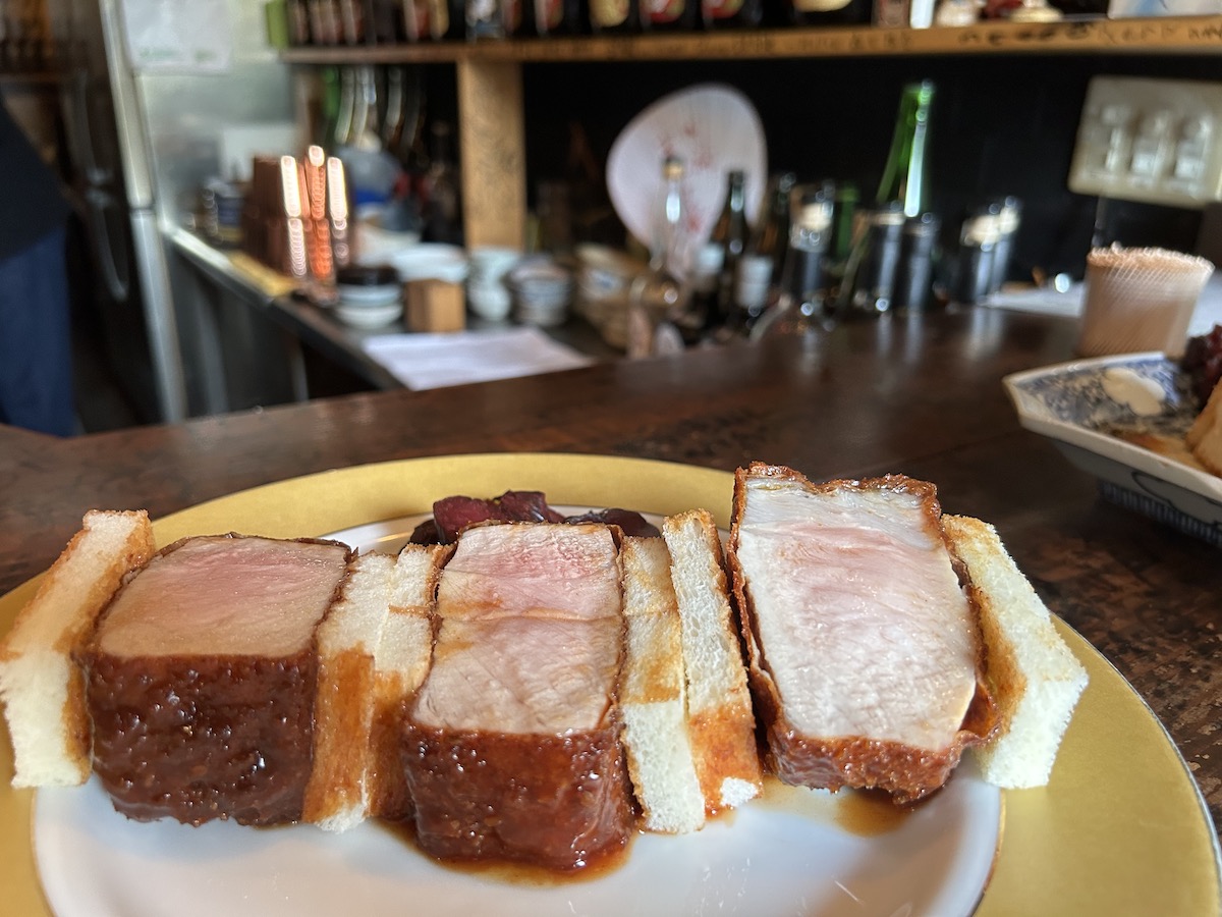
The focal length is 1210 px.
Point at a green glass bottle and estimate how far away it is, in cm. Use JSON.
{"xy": [908, 152], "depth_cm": 149.9}
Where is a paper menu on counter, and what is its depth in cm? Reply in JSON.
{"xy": [469, 356], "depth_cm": 165.9}
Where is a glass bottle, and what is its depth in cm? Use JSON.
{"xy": [890, 209], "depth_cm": 143.4}
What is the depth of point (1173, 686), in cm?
82.1
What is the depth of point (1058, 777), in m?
0.74
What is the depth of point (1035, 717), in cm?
72.8
